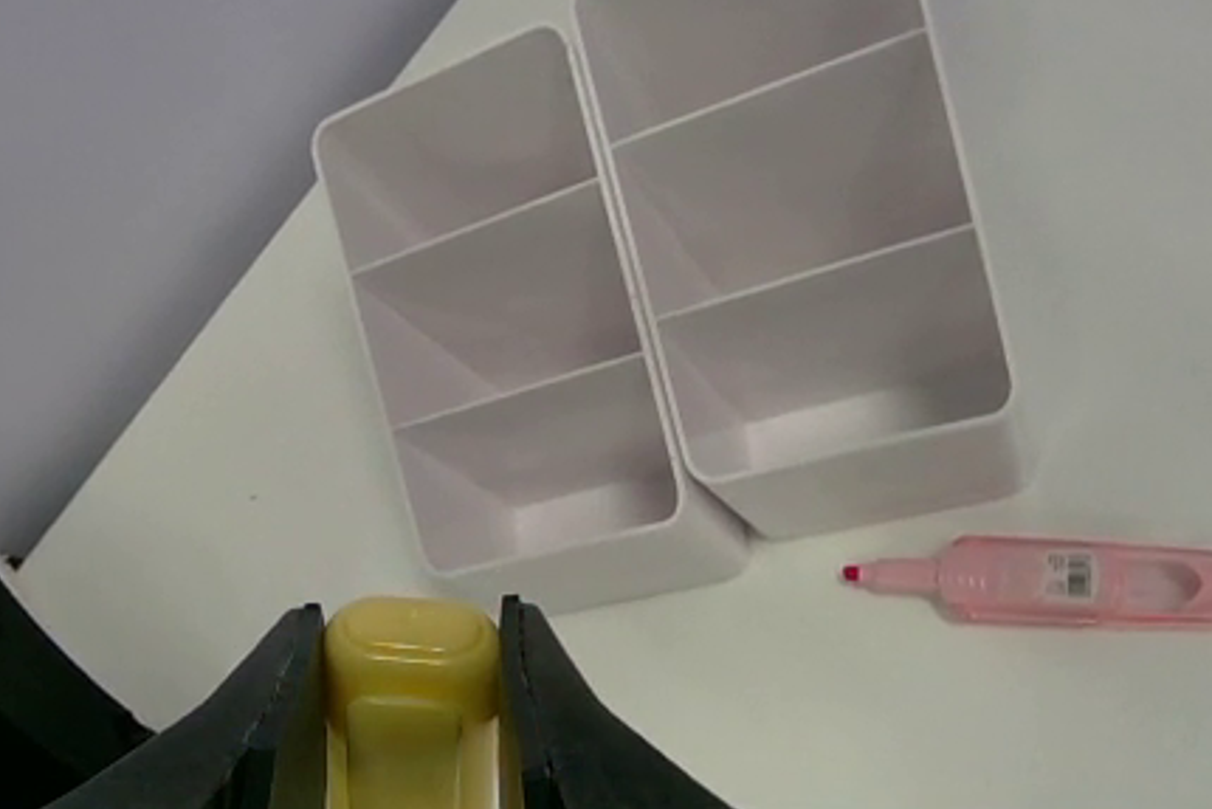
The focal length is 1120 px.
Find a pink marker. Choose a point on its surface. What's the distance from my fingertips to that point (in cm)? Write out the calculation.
Where the fingertips would meet: at (417, 631), depth ≈ 14.9 cm
Pink marker: at (1004, 579), depth ≈ 33.6 cm
Forward = object depth - fingertip depth = 33.6 - 14.9 = 18.7 cm
Right of the fingertips ≈ 17.2 cm
Down from the fingertips ≈ 0.9 cm
Straight-line distance = √(forward² + right² + down²) = √(18.7² + 17.2² + 0.9²) = 25.4 cm
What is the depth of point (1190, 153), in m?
0.359
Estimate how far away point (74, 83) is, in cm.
49.2
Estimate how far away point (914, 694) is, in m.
0.352
